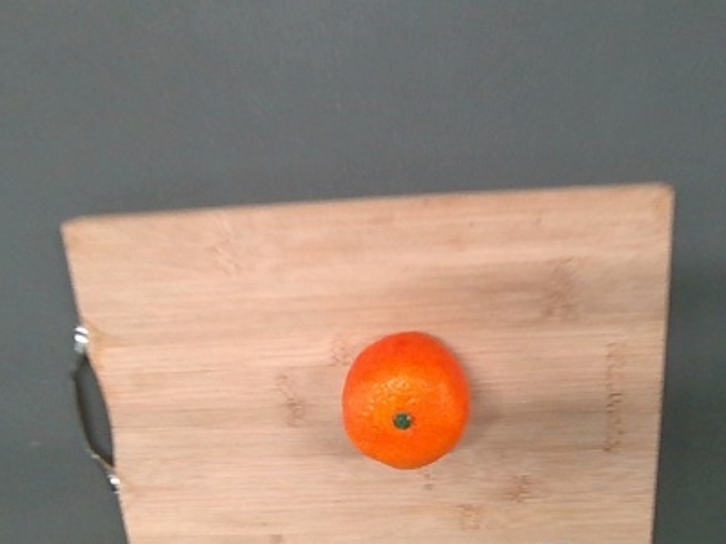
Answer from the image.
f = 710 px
Checking: how far is the surface at (x=434, y=301) from my camera right now? Round it. Approx. 39 cm
Say the depth of the surface at (x=95, y=191). Round it. Approx. 41 cm
Looking at this photo, what's the depth of the surface at (x=507, y=399)? Round it. Approx. 40 cm
How far into the scene is the surface at (x=598, y=427), counting from the camera? Round it. Approx. 40 cm
What is the Euclidean distance between the surface at (x=507, y=399) and the surface at (x=434, y=301)? Round it. Approx. 7 cm
Q: distance between the surface at (x=78, y=385) and the surface at (x=697, y=539)? Round it. Approx. 40 cm
Distance from camera to the surface at (x=697, y=539): does it exceed 100 cm? No
Please compute the straight-line distance between the surface at (x=598, y=427) and the surface at (x=95, y=191). Round it. Approx. 32 cm
